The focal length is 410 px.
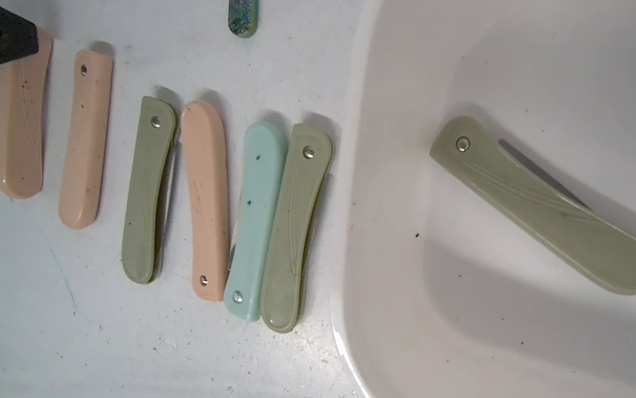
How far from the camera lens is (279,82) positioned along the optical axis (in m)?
0.22

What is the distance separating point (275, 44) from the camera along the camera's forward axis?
222 millimetres

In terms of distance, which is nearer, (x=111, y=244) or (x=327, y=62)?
(x=327, y=62)

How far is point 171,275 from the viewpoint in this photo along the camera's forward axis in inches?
10.38

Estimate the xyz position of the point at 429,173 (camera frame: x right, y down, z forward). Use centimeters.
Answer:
(5.1, -1.1, 18.3)

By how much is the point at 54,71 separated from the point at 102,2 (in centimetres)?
5.5

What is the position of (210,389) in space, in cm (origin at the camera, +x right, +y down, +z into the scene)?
(-6.3, 10.8, 25.4)

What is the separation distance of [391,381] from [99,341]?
0.753 ft

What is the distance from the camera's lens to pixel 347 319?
13.8 centimetres

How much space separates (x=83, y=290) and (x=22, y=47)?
0.14m

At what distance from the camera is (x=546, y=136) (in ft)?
0.52

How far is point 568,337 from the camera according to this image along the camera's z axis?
0.506 feet

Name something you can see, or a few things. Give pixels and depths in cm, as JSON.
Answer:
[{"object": "olive-green folding fruit knife", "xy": [544, 205], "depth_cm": 15.4}, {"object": "white storage box", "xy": [374, 93], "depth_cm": 13.7}]

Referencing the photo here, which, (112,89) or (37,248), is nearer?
(112,89)

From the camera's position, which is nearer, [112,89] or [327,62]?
[327,62]

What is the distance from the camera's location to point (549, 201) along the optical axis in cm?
15.4

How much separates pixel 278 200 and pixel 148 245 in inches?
3.60

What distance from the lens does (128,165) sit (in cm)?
27.5
